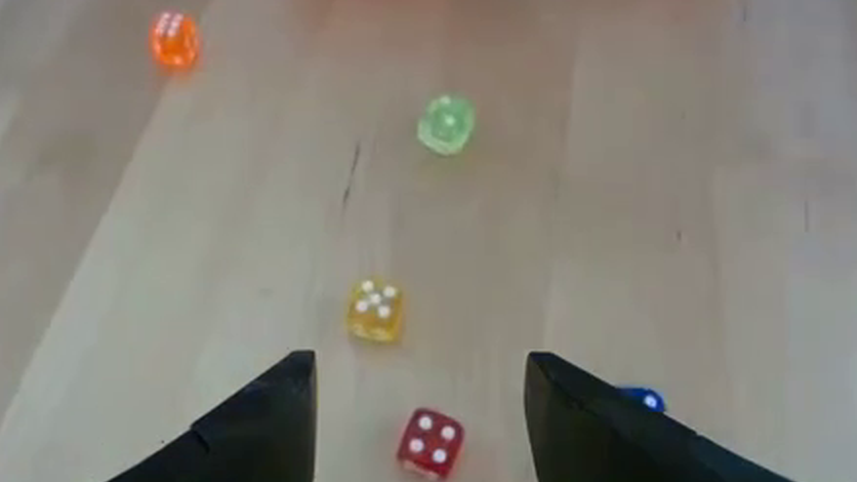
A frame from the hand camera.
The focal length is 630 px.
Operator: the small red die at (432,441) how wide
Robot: Approximately 0.015 m
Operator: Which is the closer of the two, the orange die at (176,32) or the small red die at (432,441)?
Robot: The small red die
